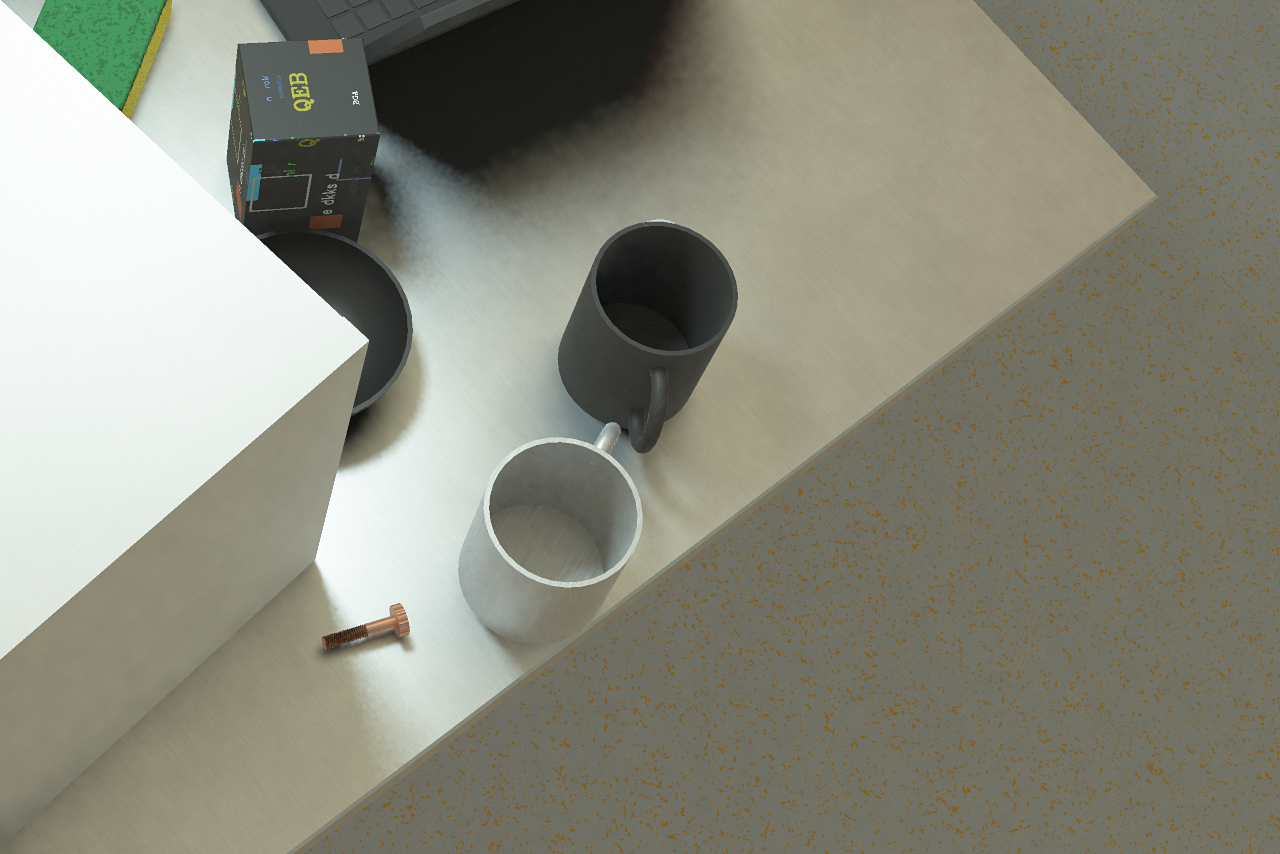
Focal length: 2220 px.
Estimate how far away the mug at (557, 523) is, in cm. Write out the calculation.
True span ≈ 12.7 cm
Endpoints: (510, 639), (590, 444)
Span in the image = √((590 − 510)² + (639 − 444)²) = 211 px
Depth = focal length × true span / span in the image = 2220 × 12.7 / 211 = 133.6 cm
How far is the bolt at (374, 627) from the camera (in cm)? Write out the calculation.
True span ≈ 5.0 cm
Endpoints: (323, 645), (407, 617)
Span in the image = √((407 − 323)² + (645 − 617)²) = 89 px
Depth = focal length × true span / span in the image = 2220 × 5.0 / 89 = 124.7 cm
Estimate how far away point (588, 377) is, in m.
1.337
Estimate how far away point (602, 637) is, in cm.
229.2
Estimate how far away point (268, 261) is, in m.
1.041
